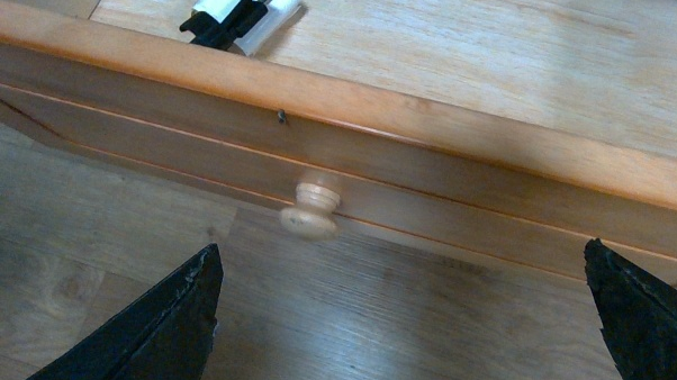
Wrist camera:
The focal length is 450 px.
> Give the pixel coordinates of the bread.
The camera can't see the bread from here.
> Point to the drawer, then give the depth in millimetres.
(x=471, y=133), 114 millimetres
